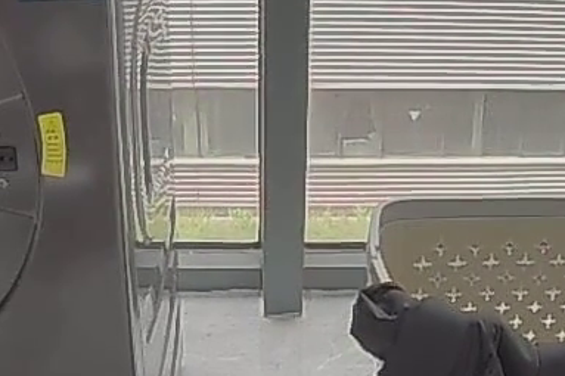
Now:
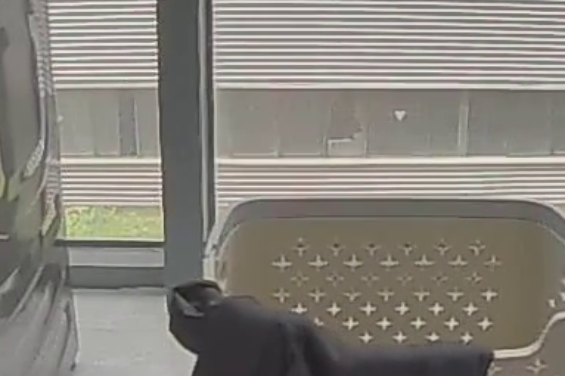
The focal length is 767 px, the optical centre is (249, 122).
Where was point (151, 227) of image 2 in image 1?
[240, 228]
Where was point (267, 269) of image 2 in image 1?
[410, 269]
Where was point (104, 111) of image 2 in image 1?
[197, 111]
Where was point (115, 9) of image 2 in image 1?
[213, 7]
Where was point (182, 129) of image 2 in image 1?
[282, 128]
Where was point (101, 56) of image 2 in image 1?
[196, 55]
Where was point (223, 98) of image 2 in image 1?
[318, 97]
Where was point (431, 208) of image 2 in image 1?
out of view
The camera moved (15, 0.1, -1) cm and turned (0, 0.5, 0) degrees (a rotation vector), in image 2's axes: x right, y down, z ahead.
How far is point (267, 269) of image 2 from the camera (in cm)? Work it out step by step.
In image 1: (410, 269)
Lens distortion: small
Corrected for the turn = (410, 269) rotated by (0, -0.5, 0) degrees = (403, 269)
Parallax in x = 403 - 267 = 136 px
Pixels from centre = 403 - 249 = 154 px
Depth = (focal length × move right - pixels from centre × move ahead) / parallax = (767 × 15 - 154 × (-1)) / 136 = (11505 - (-154)) / 136 = 11659 / 136 = 85.7 cm
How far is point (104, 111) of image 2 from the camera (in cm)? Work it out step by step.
In image 1: (197, 111)
Lens distortion: small
Corrected for the turn = (197, 111) rotated by (0, -0.5, 0) degrees = (190, 111)
Parallax in x = 190 - 104 = 86 px
Pixels from centre = 190 - 249 = -59 px
Depth = (focal length × move right - pixels from centre × move ahead) / parallax = (767 × 15 - (-59) × (-1)) / 86 = (11505 - 59) / 86 = 11446 / 86 = 133.1 cm
